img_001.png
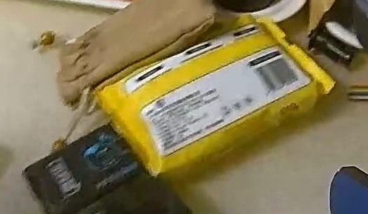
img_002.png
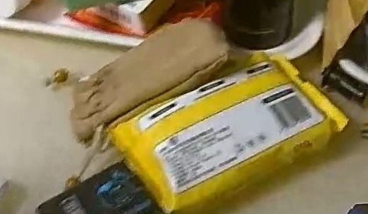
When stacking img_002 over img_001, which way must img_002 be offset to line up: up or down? up
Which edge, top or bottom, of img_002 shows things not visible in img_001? top
